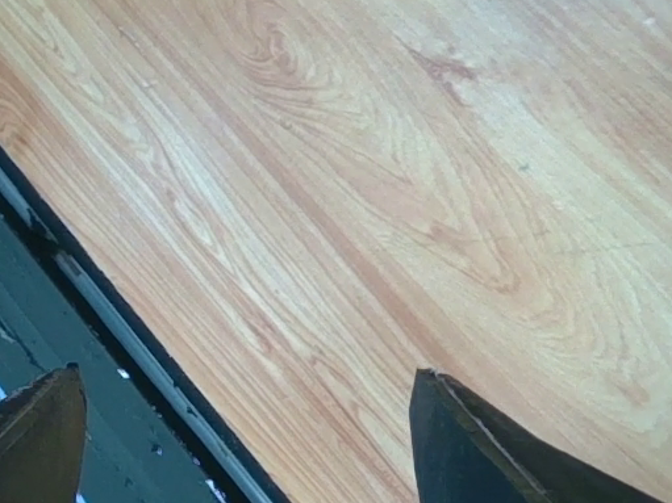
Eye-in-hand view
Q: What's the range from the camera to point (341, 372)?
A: roughly 33.3 cm
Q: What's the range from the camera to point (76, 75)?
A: roughly 37.1 cm
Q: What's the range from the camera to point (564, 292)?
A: roughly 26.3 cm
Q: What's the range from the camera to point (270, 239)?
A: roughly 33.2 cm
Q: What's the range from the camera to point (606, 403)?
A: roughly 26.7 cm
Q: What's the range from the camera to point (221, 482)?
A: roughly 41.4 cm
